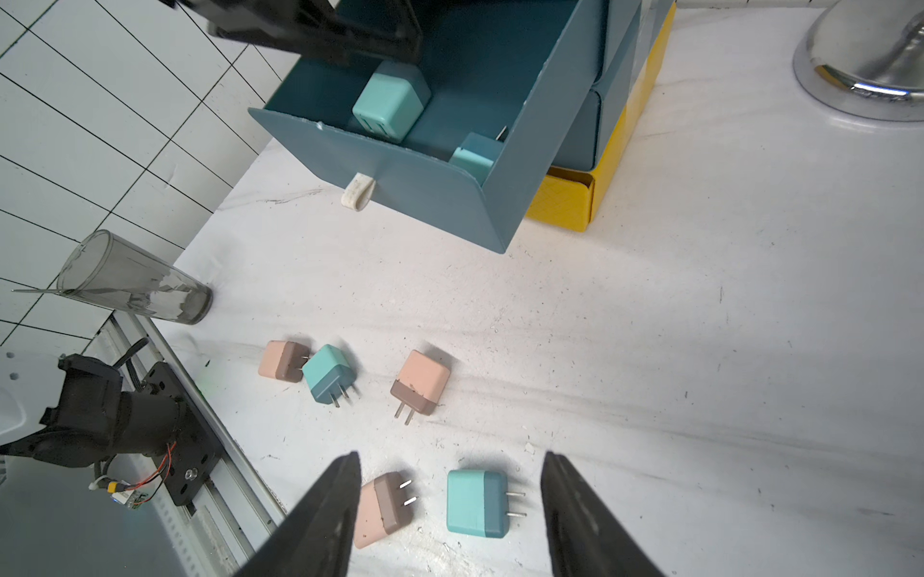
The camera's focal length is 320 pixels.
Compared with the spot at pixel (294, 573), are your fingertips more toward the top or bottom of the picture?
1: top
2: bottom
1

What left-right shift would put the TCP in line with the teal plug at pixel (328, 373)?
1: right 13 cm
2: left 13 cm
2

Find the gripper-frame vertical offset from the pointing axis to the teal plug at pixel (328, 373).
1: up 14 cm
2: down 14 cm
2

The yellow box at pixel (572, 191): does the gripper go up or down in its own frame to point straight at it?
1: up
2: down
1

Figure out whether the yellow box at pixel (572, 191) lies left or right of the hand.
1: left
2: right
2

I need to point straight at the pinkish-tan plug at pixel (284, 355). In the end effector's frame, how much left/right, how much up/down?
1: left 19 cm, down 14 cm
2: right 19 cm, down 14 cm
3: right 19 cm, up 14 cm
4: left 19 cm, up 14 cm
1

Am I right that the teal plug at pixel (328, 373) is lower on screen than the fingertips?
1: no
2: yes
1

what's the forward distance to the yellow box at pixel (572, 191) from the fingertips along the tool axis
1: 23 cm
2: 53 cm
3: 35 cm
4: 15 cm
1

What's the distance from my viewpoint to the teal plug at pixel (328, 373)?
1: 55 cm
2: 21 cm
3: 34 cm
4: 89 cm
3

